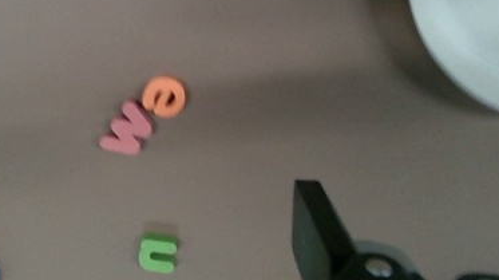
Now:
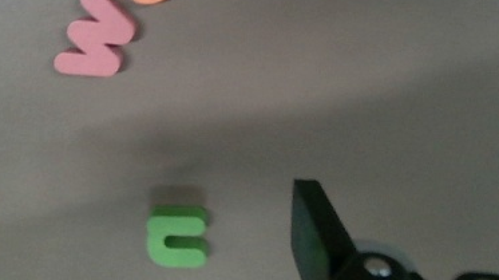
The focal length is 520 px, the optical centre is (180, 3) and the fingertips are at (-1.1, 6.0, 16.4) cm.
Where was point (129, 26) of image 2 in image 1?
[149, 125]
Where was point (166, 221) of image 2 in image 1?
[152, 243]
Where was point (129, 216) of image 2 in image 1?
[128, 237]
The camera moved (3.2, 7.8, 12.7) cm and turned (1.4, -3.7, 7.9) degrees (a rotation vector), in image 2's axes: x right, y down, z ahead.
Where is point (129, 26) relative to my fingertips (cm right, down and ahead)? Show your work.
In image 1: (149, 125)
Lens distortion: small
Without the rotation = (149, 125) rotated by (-1.4, 3.7, -7.9) degrees = (200, 139)
Parallax in y = 139 - 26 = 113 px
Pixels from centre = 139 - 3 = 136 px
Depth = (focal length · move down - pixels from centre · move ahead) / parallax = (520 · 7.8 - 136 · 12.7) / 113 = (4056 - 1727.2) / 113 = 2328.8 / 113 = 20.6 cm
Right of the camera = (x - centre x) · depth / focal length = (129 - 180) · 20.6 / 520 = -2.0 cm
Down from the camera = (y - centre y) · depth / focal length = (26 - 3) · 20.6 / 520 = 0.9 cm
Offset = (right, down, depth) - fingertips = (-2.0, 0.9, 20.6) - (-1.1, 6.0, 16.4) = (-0.9, -5.1, 4.2) cm
Between the fingers? no
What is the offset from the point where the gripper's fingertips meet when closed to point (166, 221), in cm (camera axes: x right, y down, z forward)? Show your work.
In image 1: (152, 243)
Lens distortion: small
Without the rotation = (152, 243) rotated by (-1.4, 3.7, -7.9) degrees = (220, 258)
Parallax in x = 220 - 166 = 54 px
Pixels from centre = 220 - 180 = 40 px
Depth = (focal length · move right - pixels from centre · move ahead) / parallax = (520 · 3.2 - 40 · 12.7) / 54 = (1664 - 508) / 54 = 1156 / 54 = 21.4 cm
Right of the camera = (x - centre x) · depth / focal length = (166 - 180) · 21.4 / 520 = -0.6 cm
Down from the camera = (y - centre y) · depth / focal length = (221 - 3) · 21.4 / 520 = 9.0 cm
Offset = (right, down, depth) - fingertips = (-0.6, 9.0, 21.4) - (-1.1, 6.0, 16.4) = (0.5, 3.0, 5.0) cm
Between the fingers? no
